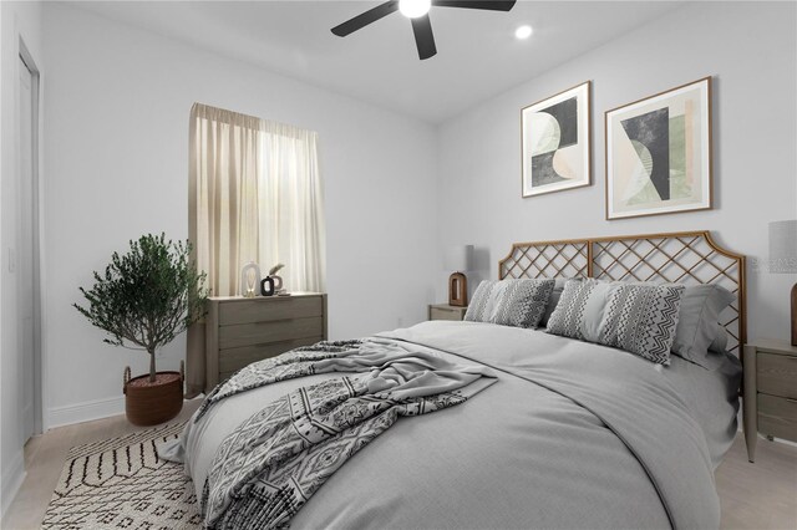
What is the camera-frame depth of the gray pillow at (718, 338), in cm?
211.3
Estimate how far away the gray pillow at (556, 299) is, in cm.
267.2
